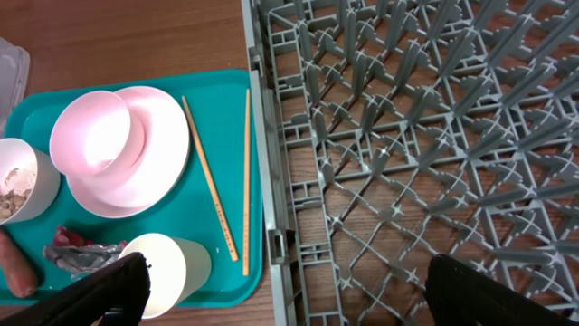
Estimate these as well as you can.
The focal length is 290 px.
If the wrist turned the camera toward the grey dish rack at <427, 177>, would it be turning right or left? right
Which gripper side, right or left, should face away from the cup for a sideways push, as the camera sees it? right
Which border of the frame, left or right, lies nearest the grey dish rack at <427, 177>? right
